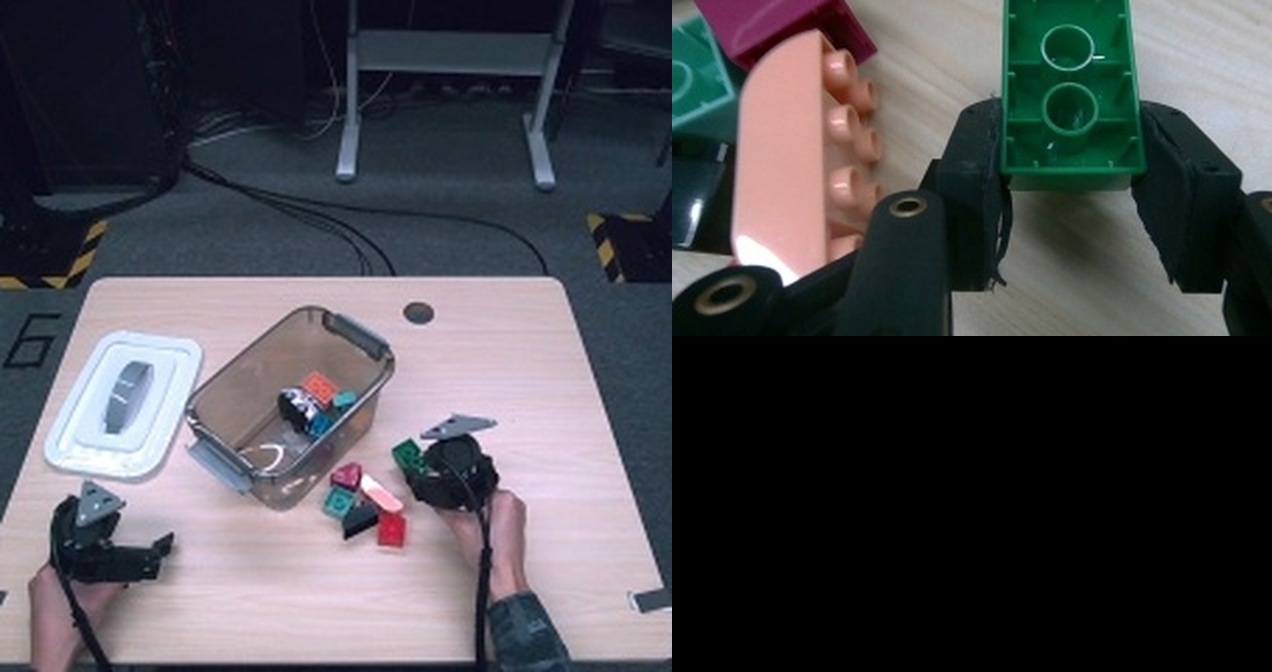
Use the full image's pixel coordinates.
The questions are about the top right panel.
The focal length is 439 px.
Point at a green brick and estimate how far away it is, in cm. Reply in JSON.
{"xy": [1069, 79], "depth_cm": 9.6}
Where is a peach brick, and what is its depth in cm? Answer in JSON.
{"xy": [795, 148], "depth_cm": 9.8}
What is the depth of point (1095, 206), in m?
0.123
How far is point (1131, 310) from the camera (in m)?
0.112
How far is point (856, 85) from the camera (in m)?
0.119
